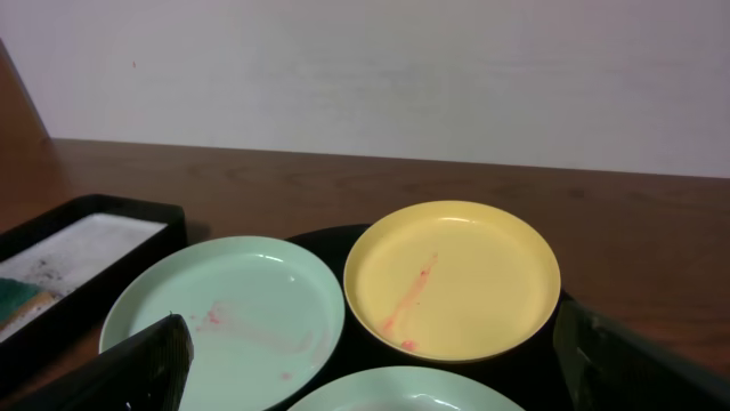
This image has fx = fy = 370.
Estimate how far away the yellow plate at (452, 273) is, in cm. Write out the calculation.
Real span ≈ 17.8 cm
Edge pixels: (345, 281), (559, 281)
Apparent span = 559 − 345 = 214 px
Depth = focal length × real span / apparent span = 370 × 17.8 / 214 = 30.8 cm
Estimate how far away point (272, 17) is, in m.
0.571
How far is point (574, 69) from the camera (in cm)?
51.0
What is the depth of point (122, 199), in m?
0.471
